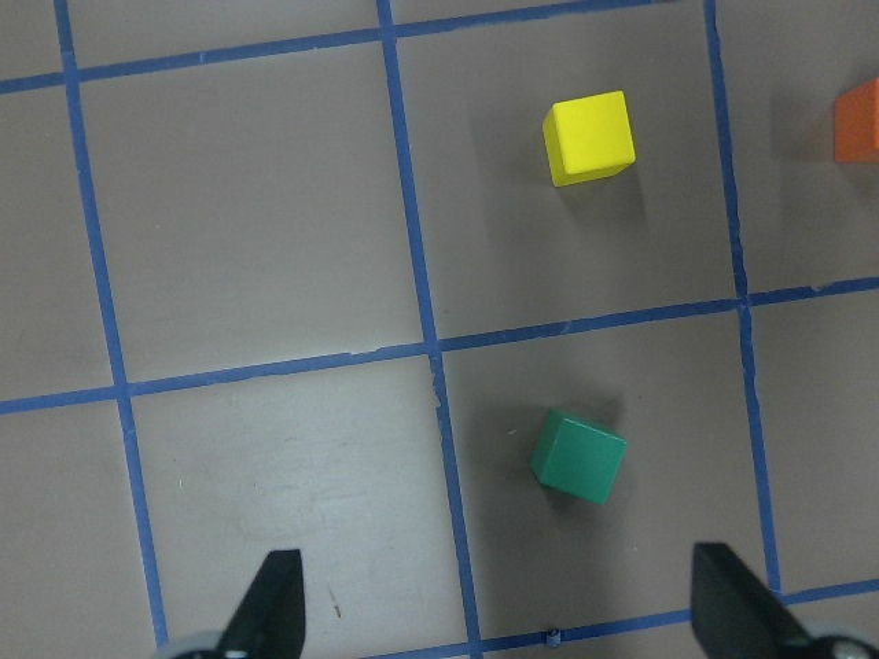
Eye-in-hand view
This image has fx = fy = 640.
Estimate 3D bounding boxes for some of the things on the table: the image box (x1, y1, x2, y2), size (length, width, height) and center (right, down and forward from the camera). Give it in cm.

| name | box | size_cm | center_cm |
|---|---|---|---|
| yellow cube | [543, 91, 636, 187] | [5.5, 5.5, 5.0] | [10.3, -13.2, 46.0] |

